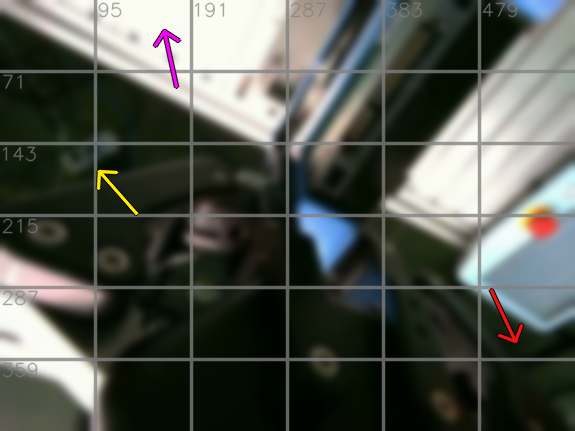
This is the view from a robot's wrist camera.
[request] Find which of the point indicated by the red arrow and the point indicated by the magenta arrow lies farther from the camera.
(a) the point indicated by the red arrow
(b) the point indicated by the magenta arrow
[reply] (a) the point indicated by the red arrow
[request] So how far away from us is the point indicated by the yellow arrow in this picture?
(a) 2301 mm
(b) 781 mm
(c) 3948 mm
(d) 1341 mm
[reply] (d) 1341 mm
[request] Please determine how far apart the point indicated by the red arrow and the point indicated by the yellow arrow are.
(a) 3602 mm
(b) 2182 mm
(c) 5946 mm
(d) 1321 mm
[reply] (b) 2182 mm
